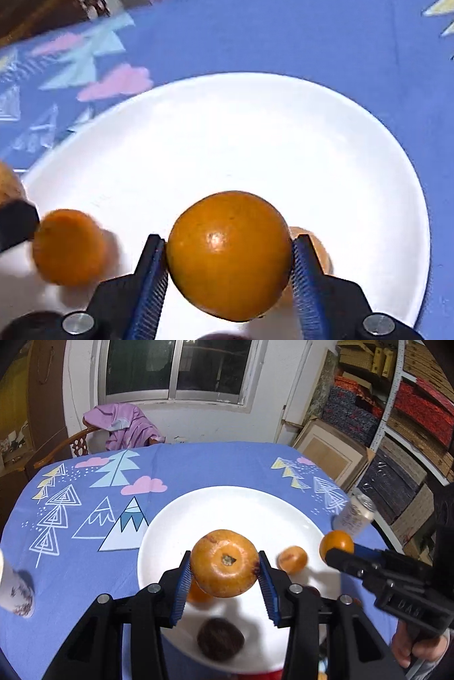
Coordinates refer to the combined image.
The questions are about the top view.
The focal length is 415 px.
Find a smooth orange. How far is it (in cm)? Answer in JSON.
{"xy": [229, 253], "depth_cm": 10.7}
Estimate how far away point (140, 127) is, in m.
0.30
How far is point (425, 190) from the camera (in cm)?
22.0
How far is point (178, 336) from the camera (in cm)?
19.5
